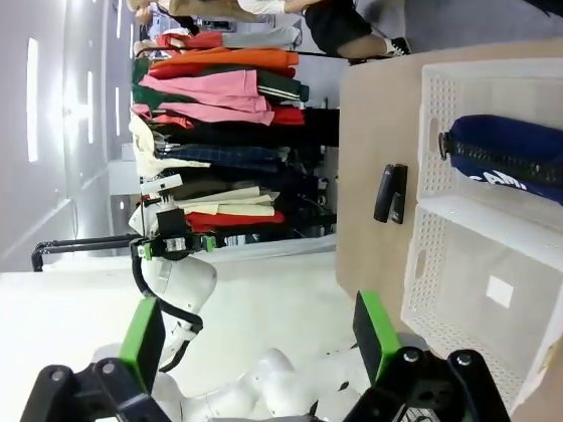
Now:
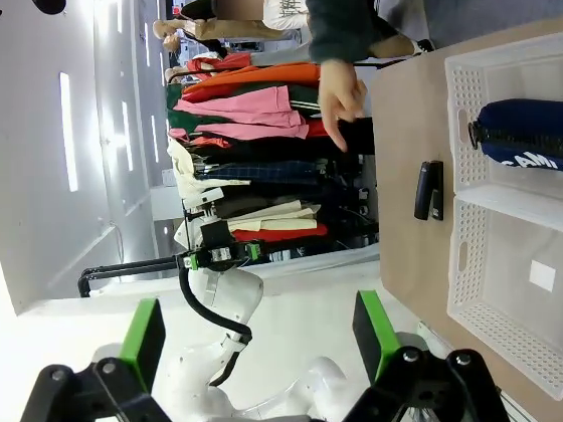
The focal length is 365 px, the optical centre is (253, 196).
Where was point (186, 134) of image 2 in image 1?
[149, 110]
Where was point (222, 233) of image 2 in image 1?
[178, 222]
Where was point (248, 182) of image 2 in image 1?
[208, 164]
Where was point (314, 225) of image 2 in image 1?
[271, 212]
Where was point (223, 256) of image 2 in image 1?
[178, 246]
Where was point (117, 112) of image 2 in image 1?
[82, 82]
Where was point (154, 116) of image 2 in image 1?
[118, 88]
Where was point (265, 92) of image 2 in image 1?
[234, 75]
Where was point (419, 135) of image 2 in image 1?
[386, 136]
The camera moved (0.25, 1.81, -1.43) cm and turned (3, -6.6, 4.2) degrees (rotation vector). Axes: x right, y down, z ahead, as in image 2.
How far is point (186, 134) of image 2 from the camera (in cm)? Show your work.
Same point in image 1: (149, 110)
Lens distortion: small
Without the rotation = (149, 110) rotated by (-3, 6.6, -4.2) degrees = (189, 138)
Disparity in y = 138 - 134 = 4 px, too small to triangulate
Estimated depth ≈ 191.0 cm
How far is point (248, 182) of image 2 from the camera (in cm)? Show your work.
Same point in image 1: (208, 164)
Lens distortion: small
Without the rotation = (208, 164) rotated by (-3, 6.6, -4.2) degrees = (249, 185)
Disparity in y = 185 - 182 = 3 px, too small to triangulate
Estimated depth ≈ 186.5 cm
